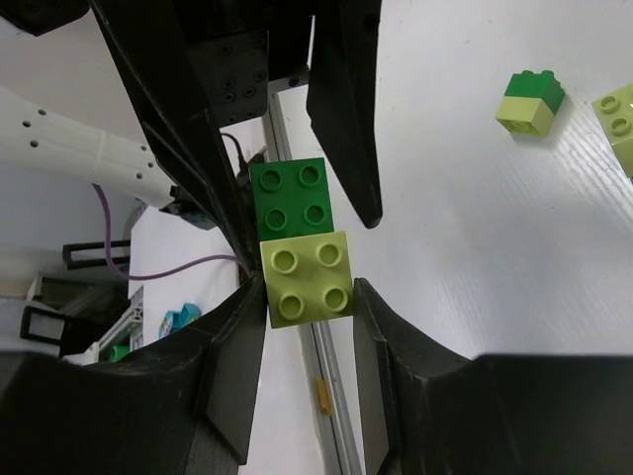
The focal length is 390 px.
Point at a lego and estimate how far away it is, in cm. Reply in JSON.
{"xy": [307, 267], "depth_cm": 13.8}
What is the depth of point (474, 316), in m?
0.324
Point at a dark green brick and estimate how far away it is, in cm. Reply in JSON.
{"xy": [526, 84], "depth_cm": 30.1}
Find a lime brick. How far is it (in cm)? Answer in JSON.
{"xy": [519, 114], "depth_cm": 30.0}
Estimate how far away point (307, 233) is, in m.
0.156
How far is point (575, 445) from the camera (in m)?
0.029
